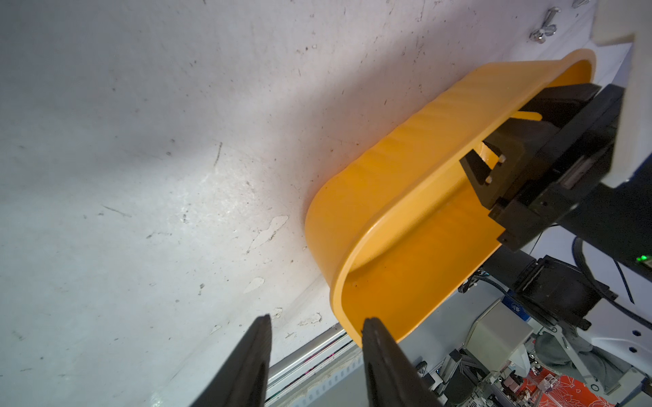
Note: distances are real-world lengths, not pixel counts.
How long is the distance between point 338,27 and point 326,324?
0.263 m

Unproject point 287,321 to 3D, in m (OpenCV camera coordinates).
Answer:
(-0.032, 0.112, 0.227)

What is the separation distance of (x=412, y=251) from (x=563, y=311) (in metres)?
0.242

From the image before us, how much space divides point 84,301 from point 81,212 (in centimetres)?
5.3

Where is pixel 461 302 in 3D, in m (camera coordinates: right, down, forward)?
(0.316, 0.213, 0.513)

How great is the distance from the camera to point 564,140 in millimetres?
124

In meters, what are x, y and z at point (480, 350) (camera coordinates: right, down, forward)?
(0.500, 0.438, 0.715)

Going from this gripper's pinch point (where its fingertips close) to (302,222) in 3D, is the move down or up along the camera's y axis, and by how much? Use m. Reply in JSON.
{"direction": "up", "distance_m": 0.035}

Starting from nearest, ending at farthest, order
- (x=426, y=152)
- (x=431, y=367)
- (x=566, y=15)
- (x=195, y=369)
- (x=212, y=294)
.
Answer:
(x=426, y=152) < (x=212, y=294) < (x=195, y=369) < (x=566, y=15) < (x=431, y=367)

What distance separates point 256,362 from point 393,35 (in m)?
0.177

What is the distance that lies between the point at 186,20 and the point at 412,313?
25.6cm

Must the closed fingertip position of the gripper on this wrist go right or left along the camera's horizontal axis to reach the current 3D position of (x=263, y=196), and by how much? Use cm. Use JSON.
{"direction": "left", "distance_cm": 3.8}

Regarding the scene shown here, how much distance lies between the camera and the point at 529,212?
130mm

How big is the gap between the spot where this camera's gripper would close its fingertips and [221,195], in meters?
0.090

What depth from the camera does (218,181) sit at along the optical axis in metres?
0.132

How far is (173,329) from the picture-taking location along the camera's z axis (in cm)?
16.3

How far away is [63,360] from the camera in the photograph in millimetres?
135

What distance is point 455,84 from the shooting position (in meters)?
0.183

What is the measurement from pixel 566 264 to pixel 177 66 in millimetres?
493

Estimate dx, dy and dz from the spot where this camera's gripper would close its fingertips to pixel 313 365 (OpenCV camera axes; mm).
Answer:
(-9, 152, 205)

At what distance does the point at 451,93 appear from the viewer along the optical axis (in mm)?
175

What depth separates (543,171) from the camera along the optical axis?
0.129 meters

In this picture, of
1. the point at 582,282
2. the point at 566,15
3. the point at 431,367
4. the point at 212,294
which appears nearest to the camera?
the point at 212,294

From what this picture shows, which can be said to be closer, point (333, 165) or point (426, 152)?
point (426, 152)

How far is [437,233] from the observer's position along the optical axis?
0.843ft

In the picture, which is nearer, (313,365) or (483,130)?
(483,130)

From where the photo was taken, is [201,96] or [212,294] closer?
[201,96]
